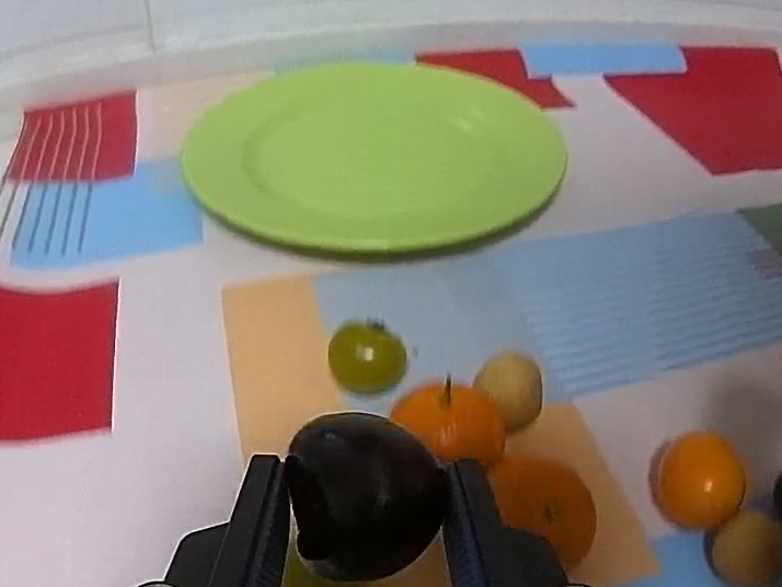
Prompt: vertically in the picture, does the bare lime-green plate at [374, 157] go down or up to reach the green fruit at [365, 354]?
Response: Down

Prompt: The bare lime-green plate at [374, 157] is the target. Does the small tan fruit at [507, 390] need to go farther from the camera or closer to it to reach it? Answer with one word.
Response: Farther

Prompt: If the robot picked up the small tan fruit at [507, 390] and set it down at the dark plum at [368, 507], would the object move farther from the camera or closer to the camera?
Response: Closer

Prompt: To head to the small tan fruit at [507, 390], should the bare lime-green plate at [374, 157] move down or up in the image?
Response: Down

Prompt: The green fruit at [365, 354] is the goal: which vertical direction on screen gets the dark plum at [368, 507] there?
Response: Up

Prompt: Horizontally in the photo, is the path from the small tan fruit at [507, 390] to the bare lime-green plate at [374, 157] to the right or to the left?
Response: Left

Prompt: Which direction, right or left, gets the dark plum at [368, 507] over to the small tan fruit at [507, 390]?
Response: Right

